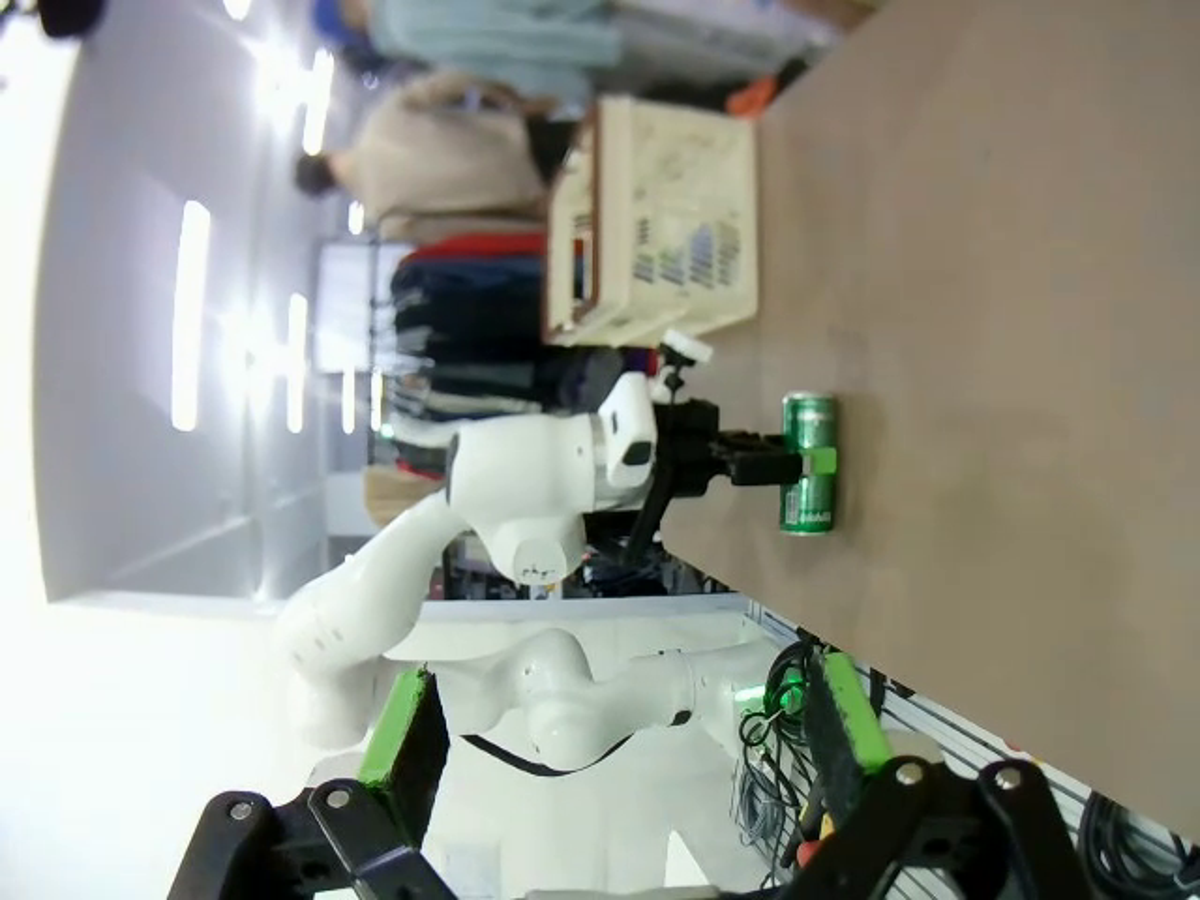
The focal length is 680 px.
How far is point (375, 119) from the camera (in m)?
1.973
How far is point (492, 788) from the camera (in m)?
1.586
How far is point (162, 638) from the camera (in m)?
1.427
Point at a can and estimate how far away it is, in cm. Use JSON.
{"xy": [810, 488], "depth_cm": 60.7}
